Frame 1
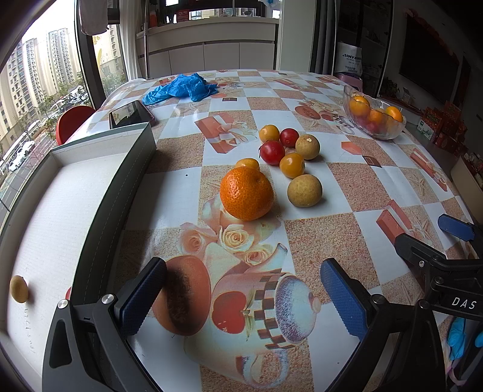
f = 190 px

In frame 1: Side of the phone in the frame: left.
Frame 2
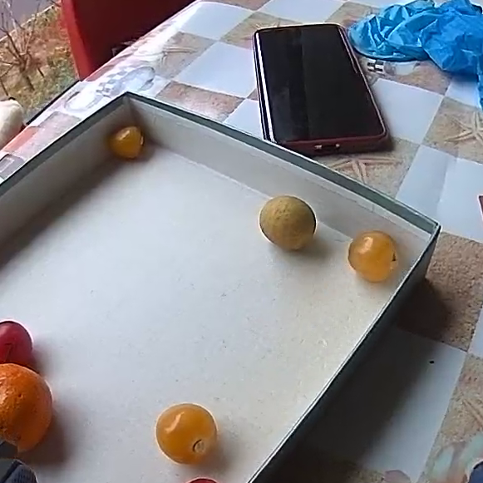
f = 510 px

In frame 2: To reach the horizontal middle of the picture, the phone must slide left.
